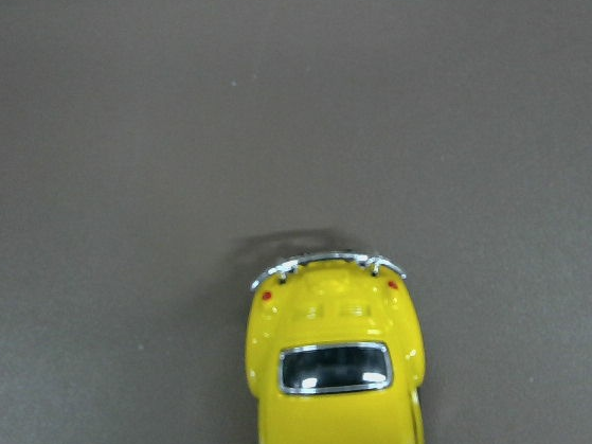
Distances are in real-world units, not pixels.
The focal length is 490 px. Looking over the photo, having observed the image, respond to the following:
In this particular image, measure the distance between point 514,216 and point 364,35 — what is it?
0.072 m

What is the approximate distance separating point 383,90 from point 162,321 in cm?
9.9

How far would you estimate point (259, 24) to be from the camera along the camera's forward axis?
14.7cm

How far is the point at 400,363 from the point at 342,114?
75 mm

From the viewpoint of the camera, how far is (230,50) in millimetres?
148

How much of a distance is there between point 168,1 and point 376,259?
0.321ft

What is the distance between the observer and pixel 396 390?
11.7 cm

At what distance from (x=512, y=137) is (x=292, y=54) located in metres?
0.071

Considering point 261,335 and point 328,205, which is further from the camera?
point 328,205

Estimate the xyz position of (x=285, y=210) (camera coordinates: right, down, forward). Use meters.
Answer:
(-0.003, -0.004, 0.151)

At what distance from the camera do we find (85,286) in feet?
0.505

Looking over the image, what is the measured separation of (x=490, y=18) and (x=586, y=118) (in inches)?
1.66

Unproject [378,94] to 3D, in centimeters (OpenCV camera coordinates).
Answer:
(2.5, -3.9, 14.8)

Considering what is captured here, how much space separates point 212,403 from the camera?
156 millimetres

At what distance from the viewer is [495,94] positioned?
0.148 meters

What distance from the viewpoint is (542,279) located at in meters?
0.151

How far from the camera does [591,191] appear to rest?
0.490ft

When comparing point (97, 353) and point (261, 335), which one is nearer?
point (261, 335)

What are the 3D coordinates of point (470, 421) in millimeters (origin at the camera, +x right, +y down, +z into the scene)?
(56, 64, 154)

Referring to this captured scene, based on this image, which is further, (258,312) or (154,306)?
(154,306)

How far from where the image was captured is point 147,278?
15.3 cm
